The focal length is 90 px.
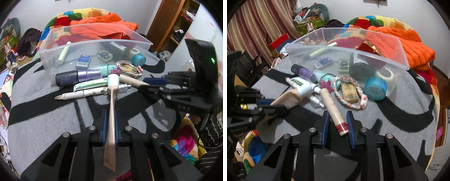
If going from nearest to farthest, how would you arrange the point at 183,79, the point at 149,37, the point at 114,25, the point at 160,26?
the point at 183,79 < the point at 114,25 < the point at 160,26 < the point at 149,37

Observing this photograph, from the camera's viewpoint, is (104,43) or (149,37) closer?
(104,43)

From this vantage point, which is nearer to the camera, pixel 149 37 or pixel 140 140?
pixel 140 140

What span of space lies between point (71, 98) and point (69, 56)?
0.073 metres

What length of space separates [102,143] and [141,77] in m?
0.180

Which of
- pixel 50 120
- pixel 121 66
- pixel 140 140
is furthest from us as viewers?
pixel 121 66

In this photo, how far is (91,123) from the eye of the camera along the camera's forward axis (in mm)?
121

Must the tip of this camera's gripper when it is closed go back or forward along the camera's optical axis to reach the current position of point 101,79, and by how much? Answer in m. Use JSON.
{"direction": "forward", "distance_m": 0.026}

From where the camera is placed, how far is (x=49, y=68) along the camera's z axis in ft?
0.404

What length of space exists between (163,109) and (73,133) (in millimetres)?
177

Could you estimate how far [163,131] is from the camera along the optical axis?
4.98 inches

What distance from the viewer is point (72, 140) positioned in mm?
62

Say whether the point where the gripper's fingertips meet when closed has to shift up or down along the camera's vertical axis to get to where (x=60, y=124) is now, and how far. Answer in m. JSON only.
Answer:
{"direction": "down", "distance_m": 0.019}

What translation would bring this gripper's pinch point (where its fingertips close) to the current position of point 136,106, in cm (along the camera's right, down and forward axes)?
(4.6, -0.4, 2.1)

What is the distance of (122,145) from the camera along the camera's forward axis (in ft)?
0.219

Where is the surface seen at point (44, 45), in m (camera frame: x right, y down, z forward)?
(-0.116, -0.077, 0.098)

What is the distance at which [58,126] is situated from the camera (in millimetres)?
105

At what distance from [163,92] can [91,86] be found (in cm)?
12.4

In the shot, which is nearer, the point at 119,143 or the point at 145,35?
the point at 119,143

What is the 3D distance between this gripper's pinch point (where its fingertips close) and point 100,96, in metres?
0.037

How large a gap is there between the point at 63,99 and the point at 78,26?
22.5cm

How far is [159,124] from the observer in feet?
0.446

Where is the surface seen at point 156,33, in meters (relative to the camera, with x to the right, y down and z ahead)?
(1.158, -1.456, 1.645)

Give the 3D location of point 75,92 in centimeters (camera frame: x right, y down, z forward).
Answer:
(-6.2, 0.4, 13.7)

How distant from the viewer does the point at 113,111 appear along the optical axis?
10.7cm

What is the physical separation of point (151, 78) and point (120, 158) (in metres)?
0.163

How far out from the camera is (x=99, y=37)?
263 mm
